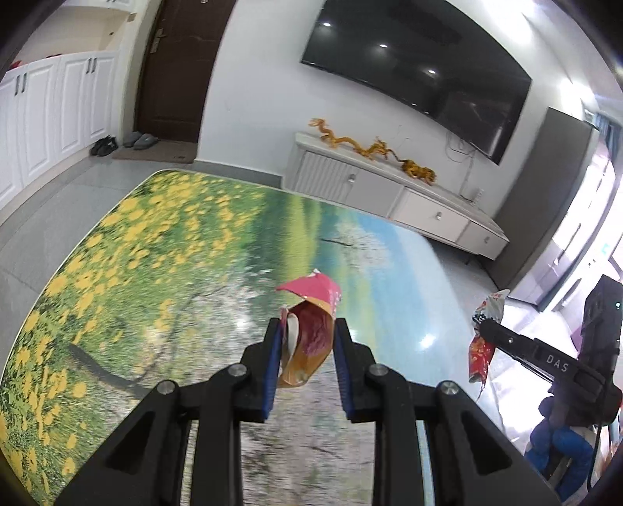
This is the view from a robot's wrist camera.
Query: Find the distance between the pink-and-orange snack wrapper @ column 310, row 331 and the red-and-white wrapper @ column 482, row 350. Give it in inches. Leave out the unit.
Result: 7.0
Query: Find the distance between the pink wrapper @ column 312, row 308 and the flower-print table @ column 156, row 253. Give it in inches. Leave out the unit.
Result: 8.6
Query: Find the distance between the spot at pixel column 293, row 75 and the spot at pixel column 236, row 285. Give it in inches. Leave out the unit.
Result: 52.5
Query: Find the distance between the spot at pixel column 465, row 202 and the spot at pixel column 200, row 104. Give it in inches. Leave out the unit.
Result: 89.8
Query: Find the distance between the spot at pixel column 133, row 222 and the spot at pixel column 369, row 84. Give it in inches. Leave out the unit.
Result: 52.7
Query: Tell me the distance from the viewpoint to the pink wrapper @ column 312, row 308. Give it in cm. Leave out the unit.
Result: 12.4
